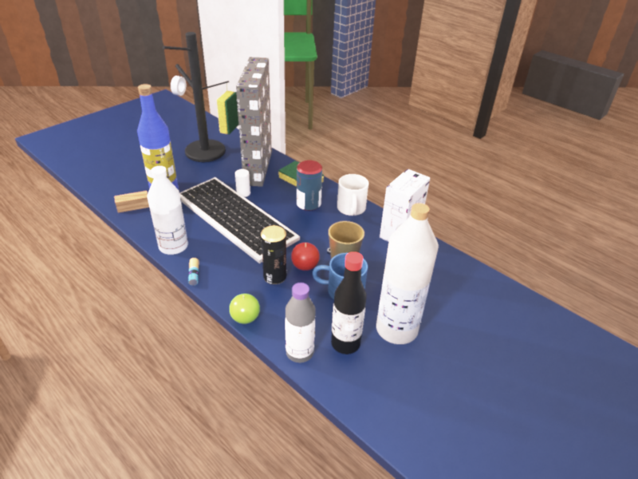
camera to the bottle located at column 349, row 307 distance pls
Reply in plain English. Around 0.94 m.
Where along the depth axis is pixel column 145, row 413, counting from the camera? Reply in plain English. 1.69 m, roughly.
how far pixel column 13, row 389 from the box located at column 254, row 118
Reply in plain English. I'd say 1.26 m.
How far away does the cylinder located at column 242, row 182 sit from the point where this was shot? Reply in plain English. 1.39 m from the camera.
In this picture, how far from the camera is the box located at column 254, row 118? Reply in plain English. 1.33 m.
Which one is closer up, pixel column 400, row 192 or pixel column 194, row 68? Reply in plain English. Pixel column 400, row 192, by the look of it.
